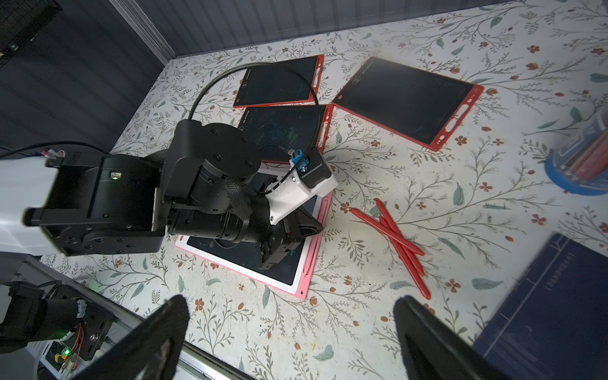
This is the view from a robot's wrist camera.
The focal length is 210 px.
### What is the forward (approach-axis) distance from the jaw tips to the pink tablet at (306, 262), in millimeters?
184 mm forward.

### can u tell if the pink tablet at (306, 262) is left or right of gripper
Hmm, right.

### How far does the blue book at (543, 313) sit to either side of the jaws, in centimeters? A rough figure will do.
26 cm to the right.

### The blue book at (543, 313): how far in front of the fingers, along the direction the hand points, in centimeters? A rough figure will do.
That'd be 9 cm.

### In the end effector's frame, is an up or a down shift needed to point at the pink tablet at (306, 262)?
Move down.

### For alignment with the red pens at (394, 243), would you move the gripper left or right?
Easy: right.

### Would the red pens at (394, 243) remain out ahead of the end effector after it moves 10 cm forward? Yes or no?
Yes.

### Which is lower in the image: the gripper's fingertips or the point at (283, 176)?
In the image, the gripper's fingertips appear lower than the point at (283, 176).

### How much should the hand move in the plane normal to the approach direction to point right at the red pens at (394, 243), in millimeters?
Shift 139 mm to the right and 114 mm down.

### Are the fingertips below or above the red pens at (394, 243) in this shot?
In the shot, the fingertips are below the red pens at (394, 243).

